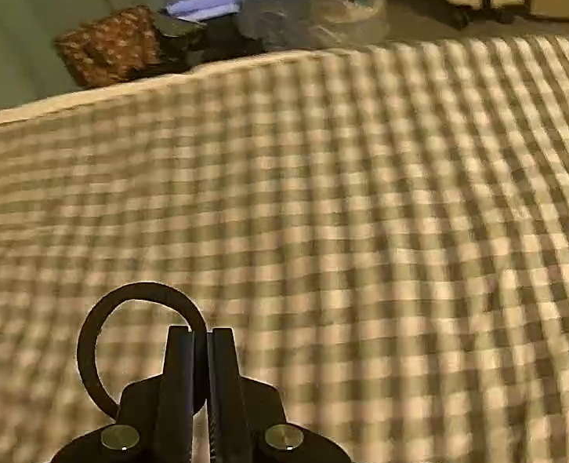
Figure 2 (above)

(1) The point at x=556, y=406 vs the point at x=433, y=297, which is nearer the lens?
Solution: the point at x=556, y=406
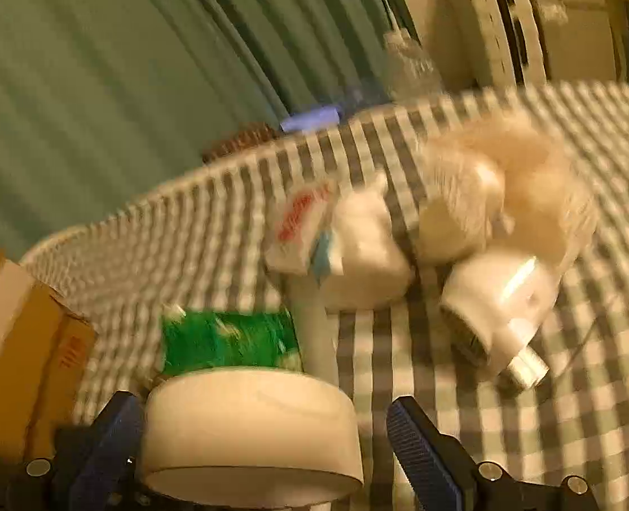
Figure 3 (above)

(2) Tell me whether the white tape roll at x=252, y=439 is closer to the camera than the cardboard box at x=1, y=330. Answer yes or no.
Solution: yes
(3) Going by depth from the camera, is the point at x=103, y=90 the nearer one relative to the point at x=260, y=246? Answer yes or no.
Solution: no
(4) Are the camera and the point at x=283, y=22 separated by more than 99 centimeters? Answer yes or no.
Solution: yes
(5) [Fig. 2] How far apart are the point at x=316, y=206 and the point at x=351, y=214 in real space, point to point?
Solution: about 2.1 centimeters
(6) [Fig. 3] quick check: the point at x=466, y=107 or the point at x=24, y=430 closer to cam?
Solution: the point at x=24, y=430
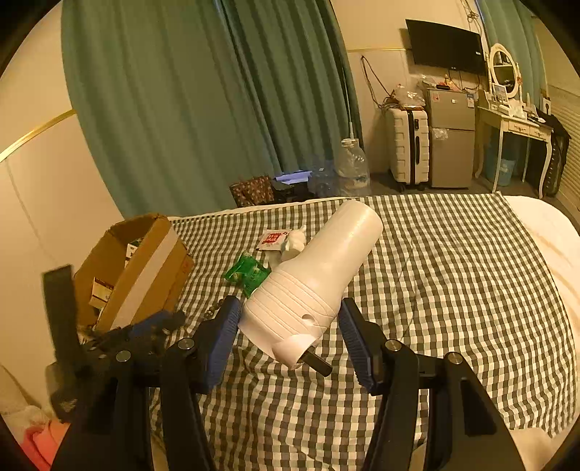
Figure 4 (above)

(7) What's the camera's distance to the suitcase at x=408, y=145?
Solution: about 129.1 centimeters
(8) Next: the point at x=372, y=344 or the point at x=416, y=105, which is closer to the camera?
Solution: the point at x=372, y=344
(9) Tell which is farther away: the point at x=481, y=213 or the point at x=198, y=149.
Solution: the point at x=198, y=149
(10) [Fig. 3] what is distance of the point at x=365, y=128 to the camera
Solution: about 26.8 centimeters
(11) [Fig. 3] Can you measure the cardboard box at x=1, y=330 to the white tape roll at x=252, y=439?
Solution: about 22.0 centimeters
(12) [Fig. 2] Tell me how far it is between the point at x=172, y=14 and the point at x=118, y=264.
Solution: about 174.7 centimeters
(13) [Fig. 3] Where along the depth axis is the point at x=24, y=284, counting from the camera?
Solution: about 19.4 centimeters
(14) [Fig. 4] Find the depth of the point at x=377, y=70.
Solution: about 128.8 centimeters
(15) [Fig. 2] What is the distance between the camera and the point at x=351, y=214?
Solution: about 26.8 centimeters
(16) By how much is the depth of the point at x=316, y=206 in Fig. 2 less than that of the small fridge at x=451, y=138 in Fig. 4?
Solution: 85.6 centimeters
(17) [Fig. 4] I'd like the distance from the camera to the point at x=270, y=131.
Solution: about 188.5 centimeters
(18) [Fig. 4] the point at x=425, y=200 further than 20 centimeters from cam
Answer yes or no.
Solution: yes
